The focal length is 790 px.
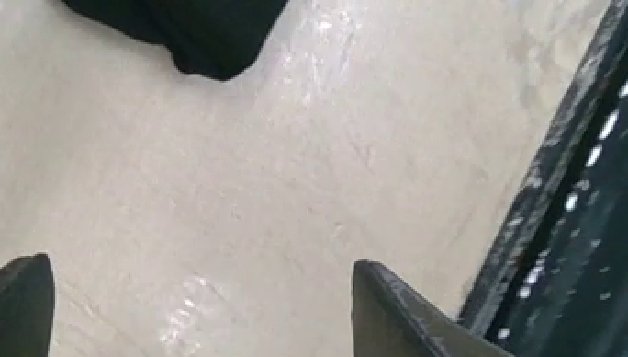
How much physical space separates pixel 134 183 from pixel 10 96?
0.163 ft

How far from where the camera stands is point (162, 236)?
0.269 meters

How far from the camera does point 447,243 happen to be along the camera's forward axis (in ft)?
1.023

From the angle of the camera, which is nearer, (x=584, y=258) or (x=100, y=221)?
(x=100, y=221)

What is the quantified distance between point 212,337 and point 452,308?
96 millimetres

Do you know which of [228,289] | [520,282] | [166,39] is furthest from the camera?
[520,282]

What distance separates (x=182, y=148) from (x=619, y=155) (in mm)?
179

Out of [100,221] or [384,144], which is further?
[384,144]

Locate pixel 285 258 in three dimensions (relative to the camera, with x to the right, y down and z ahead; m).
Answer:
(-0.011, 0.028, 0.288)

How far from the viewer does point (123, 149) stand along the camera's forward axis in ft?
0.855

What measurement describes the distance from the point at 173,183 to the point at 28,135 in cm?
5.1

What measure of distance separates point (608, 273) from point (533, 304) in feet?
0.119

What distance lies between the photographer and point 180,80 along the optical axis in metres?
0.264

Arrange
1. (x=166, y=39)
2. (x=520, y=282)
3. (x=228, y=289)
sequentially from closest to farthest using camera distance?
(x=166, y=39) < (x=228, y=289) < (x=520, y=282)

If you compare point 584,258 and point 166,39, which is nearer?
point 166,39

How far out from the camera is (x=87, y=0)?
0.246 meters

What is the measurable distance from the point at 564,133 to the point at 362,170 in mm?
88

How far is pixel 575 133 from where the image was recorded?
326 mm

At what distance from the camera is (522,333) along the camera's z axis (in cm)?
32.6

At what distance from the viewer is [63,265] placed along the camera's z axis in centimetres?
25.8

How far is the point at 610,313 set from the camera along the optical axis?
1.110ft

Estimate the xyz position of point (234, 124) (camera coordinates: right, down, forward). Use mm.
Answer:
(-28, -19, 274)

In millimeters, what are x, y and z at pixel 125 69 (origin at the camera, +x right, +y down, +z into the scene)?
(-63, -36, 257)
